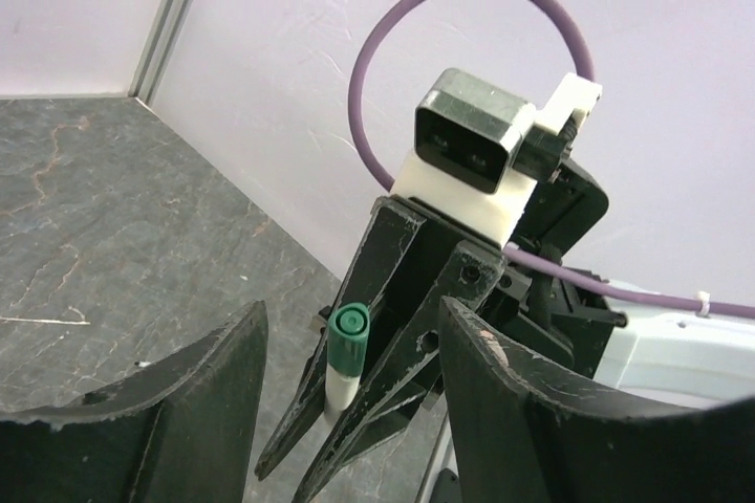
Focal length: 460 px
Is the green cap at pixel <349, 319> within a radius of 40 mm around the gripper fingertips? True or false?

True

